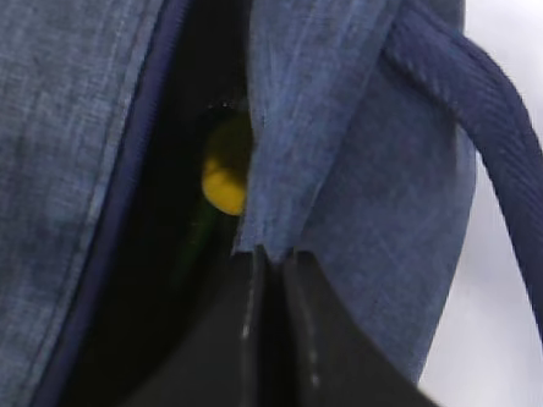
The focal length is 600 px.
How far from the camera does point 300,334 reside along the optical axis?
0.088 m

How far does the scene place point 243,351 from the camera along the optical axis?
3.27 inches

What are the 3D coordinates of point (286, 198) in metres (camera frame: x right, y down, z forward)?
(0.003, -0.001, 0.111)

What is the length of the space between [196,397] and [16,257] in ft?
0.229

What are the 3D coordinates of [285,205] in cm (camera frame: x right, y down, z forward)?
(0.3, 0.0, 11.1)

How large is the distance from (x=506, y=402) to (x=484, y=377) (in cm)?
1.3

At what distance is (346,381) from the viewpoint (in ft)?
0.248

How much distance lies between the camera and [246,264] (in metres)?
0.109

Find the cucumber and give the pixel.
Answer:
(198, 243)

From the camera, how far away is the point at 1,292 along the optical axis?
127 millimetres

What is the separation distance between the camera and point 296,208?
11.1cm

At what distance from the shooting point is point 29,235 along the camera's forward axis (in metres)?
0.125

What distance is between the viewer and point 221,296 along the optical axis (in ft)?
0.322

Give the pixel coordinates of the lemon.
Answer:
(226,175)
